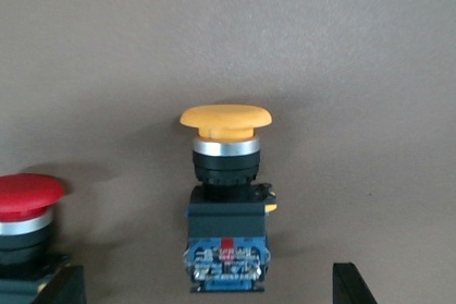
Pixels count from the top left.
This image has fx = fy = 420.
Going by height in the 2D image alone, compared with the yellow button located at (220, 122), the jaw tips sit lower.
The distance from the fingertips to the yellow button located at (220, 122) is 6cm.
